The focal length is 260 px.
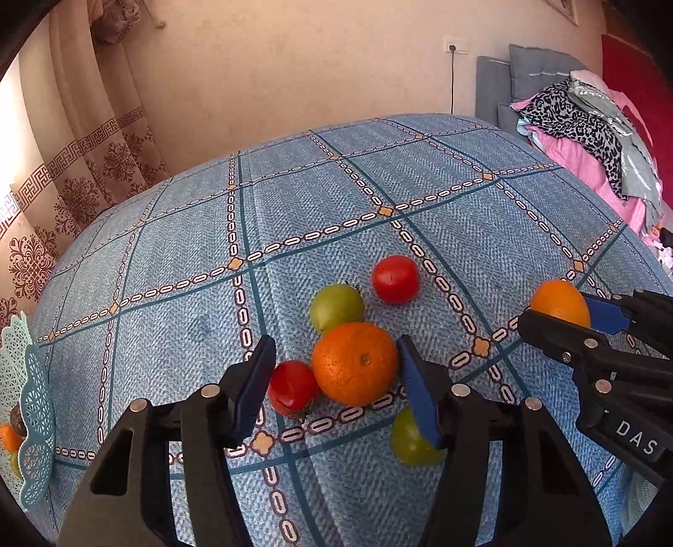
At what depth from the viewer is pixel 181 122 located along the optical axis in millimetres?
817

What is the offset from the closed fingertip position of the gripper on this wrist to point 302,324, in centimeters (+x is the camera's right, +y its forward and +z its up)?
(-1.8, 2.0, 0.6)

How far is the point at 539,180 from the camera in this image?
0.219 m

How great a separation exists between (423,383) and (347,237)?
0.134m

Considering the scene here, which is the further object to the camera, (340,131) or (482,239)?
(340,131)

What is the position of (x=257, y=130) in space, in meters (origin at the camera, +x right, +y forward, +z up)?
(-0.335, 0.982, 0.642)

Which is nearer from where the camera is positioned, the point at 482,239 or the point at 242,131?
the point at 482,239

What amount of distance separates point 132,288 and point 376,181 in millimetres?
250

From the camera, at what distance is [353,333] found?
0.353ft

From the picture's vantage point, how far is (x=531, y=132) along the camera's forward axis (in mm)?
911

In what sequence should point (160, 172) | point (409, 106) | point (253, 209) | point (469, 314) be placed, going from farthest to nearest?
point (409, 106), point (160, 172), point (253, 209), point (469, 314)

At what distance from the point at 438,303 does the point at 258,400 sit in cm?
11.5

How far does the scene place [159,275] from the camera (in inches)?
7.41

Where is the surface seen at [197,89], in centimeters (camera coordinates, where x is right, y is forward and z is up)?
(-55.9, 74.9, 76.5)

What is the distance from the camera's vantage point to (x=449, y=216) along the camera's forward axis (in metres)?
0.198

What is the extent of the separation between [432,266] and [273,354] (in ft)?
0.384

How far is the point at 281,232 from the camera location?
0.202 meters

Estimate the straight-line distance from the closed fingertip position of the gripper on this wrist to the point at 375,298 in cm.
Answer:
4.2

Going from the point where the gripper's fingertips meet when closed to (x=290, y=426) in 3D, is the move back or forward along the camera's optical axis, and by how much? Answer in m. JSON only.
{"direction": "back", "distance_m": 0.019}

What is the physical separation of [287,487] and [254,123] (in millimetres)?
1197

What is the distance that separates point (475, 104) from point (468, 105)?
59 millimetres

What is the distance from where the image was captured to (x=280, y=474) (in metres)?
0.094

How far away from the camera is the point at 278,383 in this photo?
0.350 ft

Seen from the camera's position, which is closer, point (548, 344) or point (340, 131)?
point (548, 344)

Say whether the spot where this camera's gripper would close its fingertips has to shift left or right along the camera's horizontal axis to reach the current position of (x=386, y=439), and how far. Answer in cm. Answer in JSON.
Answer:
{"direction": "right", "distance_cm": 2.5}

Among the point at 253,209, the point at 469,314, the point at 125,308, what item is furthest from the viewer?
the point at 253,209

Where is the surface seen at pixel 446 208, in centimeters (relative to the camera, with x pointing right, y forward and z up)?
(9.8, 20.4, 5.8)
